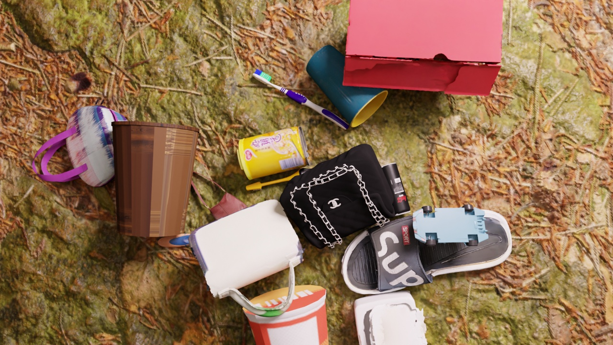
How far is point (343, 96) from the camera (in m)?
0.662
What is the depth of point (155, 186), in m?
0.628
